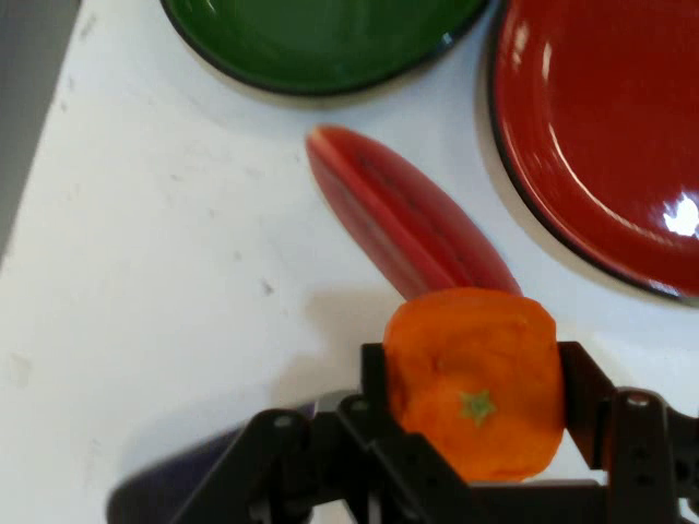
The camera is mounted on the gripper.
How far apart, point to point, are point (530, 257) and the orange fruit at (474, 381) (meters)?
That's roughly 0.22 meters.
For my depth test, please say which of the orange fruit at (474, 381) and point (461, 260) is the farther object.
The farther one is point (461, 260).
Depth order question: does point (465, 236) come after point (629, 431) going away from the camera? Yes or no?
yes
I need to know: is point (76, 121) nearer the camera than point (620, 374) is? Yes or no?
no
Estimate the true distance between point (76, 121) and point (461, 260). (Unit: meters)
About 0.28 meters, straight-line.
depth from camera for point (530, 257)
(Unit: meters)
Somewhere near 0.37 meters.
